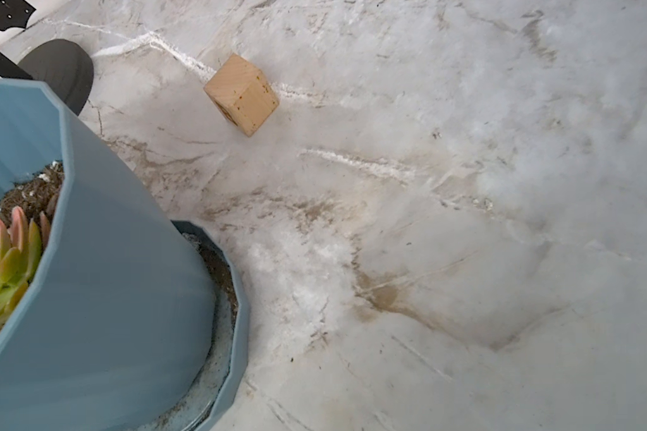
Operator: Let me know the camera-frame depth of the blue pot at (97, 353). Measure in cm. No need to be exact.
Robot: 15 centimetres
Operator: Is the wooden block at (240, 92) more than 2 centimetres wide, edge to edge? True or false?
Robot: True
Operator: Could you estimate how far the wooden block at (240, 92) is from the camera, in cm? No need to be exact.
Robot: 25 centimetres
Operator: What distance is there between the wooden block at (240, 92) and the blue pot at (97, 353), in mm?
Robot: 168 millimetres
